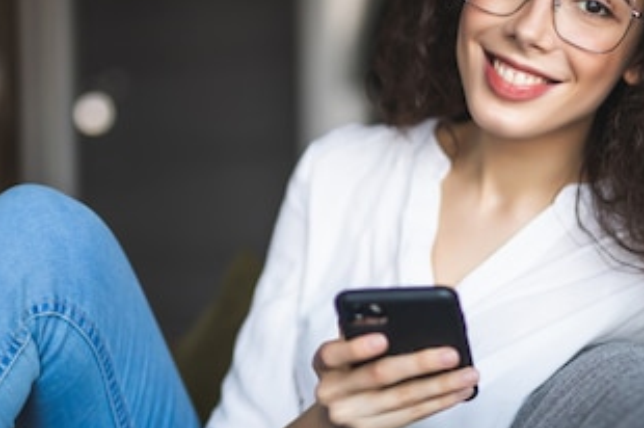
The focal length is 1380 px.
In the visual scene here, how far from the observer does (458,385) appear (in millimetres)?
1195

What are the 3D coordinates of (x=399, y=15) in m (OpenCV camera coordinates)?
(0.10, -0.27, 1.84)

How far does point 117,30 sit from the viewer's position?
6.23 m

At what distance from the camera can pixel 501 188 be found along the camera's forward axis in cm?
163

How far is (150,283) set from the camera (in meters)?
6.26

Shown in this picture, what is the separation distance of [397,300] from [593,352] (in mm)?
358

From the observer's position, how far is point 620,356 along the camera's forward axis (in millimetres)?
1323

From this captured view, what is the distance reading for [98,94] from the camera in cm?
624

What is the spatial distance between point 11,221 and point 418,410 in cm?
44

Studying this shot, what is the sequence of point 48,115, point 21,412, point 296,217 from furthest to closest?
point 48,115
point 296,217
point 21,412

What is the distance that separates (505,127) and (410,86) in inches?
11.9

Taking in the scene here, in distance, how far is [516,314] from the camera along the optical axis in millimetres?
1504

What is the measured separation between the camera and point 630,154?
1.54 m

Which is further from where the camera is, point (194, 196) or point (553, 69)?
point (194, 196)

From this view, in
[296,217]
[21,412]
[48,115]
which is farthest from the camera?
[48,115]

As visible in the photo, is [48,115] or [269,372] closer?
[269,372]

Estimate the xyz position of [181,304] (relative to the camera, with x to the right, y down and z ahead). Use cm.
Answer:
(-63, 41, 627)

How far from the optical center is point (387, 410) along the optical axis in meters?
1.22

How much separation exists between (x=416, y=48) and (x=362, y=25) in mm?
4275

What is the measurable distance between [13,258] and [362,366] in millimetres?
358

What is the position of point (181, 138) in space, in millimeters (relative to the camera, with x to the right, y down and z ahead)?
(-638, -346, 6300)

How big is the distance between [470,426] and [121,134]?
4.93 metres

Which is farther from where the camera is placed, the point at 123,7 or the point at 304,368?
the point at 123,7
